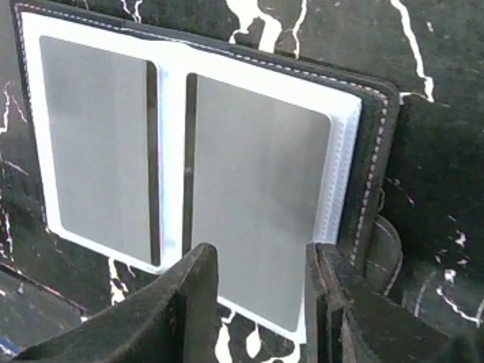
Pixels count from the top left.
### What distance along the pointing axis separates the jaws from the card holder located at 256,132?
40 millimeters

